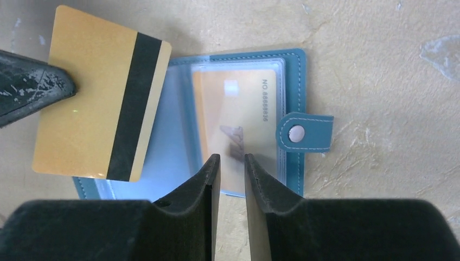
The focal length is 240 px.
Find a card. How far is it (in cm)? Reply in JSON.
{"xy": [235, 92], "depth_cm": 14.7}
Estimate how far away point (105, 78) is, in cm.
12.2
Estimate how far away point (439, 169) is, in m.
0.143
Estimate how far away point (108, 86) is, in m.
0.123
